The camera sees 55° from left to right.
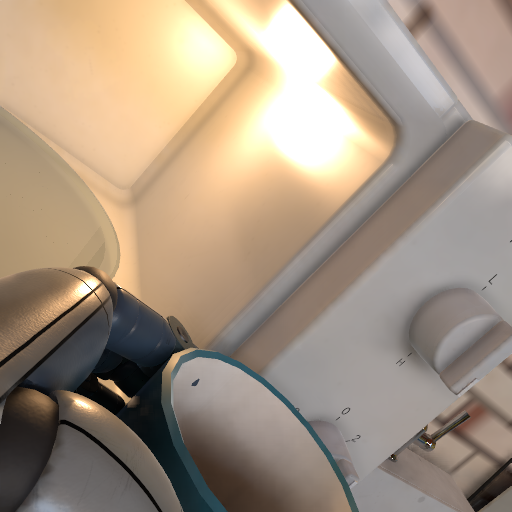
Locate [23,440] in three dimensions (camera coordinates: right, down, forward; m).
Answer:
(-0.034, 0.027, 0.072)

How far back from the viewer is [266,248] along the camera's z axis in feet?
0.860

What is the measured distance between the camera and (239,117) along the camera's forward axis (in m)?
0.410

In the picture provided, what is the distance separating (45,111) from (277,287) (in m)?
0.329

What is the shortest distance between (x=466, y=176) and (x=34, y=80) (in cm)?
39.0

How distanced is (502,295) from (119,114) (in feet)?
1.226

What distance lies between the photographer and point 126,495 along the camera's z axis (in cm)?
7.7

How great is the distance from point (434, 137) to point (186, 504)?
18.4 centimetres

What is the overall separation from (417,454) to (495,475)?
8.75 inches

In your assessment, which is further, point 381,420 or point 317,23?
point 381,420

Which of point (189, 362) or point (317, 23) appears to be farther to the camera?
point (317, 23)

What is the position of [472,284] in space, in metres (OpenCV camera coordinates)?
(0.102, 0.013, 0.231)

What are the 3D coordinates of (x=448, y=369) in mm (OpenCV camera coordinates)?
(85, 50, 218)

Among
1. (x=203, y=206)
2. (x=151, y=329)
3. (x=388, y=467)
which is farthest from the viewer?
(x=388, y=467)

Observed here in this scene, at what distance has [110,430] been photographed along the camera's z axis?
81 mm

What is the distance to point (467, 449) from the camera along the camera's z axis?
984mm

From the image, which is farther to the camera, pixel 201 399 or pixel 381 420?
pixel 381 420

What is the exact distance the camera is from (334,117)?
28.5cm

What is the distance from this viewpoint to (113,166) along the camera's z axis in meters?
0.492

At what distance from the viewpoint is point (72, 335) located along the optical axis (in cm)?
9.7

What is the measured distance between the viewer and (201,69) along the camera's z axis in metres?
0.467

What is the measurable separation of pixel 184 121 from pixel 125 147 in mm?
64

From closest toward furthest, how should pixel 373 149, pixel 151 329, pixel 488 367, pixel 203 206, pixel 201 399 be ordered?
1. pixel 151 329
2. pixel 201 399
3. pixel 488 367
4. pixel 373 149
5. pixel 203 206
